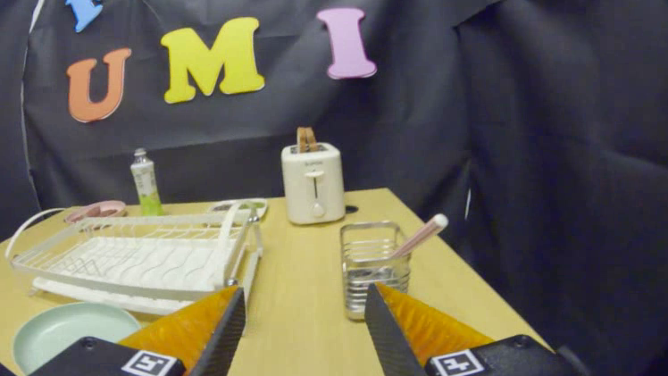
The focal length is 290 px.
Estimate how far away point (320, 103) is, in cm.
86.8
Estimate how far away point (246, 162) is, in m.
0.878
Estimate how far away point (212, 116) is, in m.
0.844
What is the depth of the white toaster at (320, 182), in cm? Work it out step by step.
Real span ≈ 11.6 cm
Endpoints: (284, 186), (342, 180)
Span in the image = √((342 − 284)² + (186 − 180)²) = 58 px
Distance from the camera = focal length × real span ÷ span in the image = 290 × 11.6 ÷ 58 = 58.0 cm
